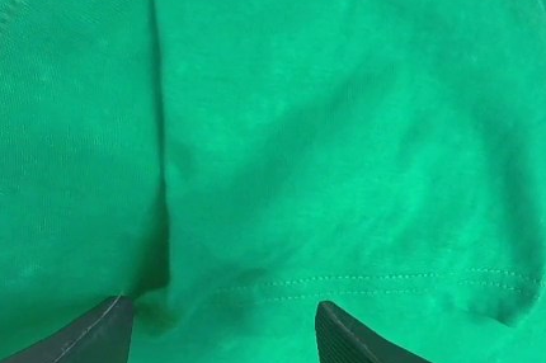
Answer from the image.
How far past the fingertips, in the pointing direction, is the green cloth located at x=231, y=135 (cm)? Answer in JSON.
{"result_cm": 4.3}
